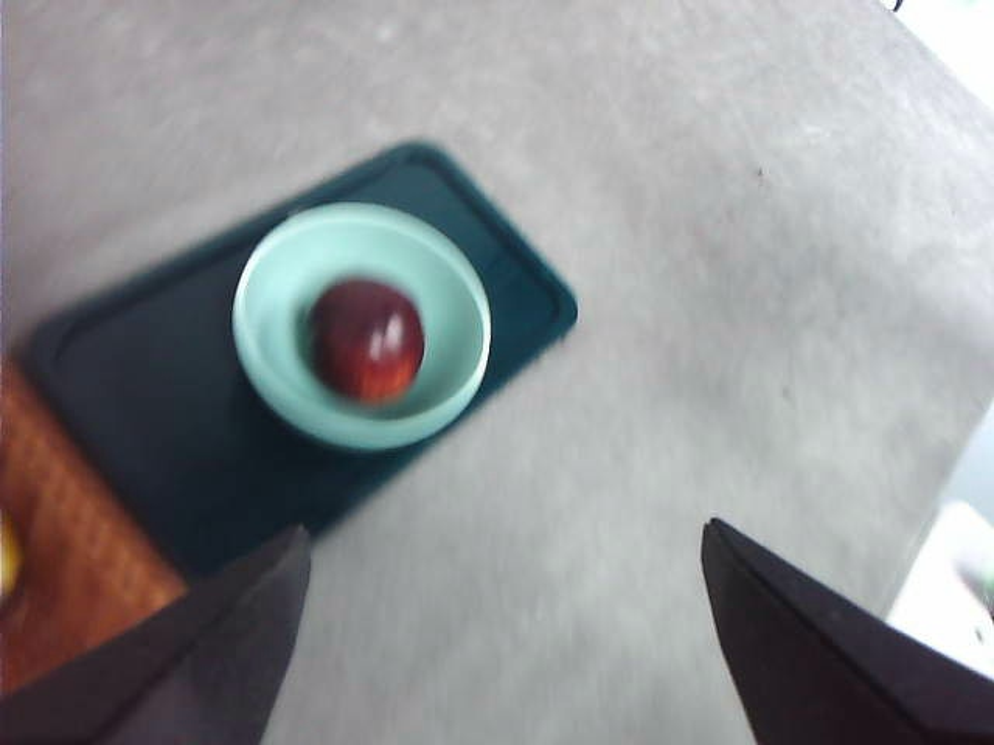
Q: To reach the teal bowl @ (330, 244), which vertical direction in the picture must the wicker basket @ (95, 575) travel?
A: up
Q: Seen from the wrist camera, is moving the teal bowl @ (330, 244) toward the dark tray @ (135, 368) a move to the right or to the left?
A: left
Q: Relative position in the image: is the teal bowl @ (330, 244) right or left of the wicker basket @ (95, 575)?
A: right
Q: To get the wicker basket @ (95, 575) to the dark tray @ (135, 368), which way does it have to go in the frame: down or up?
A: up
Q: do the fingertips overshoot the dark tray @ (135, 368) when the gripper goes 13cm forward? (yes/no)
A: no
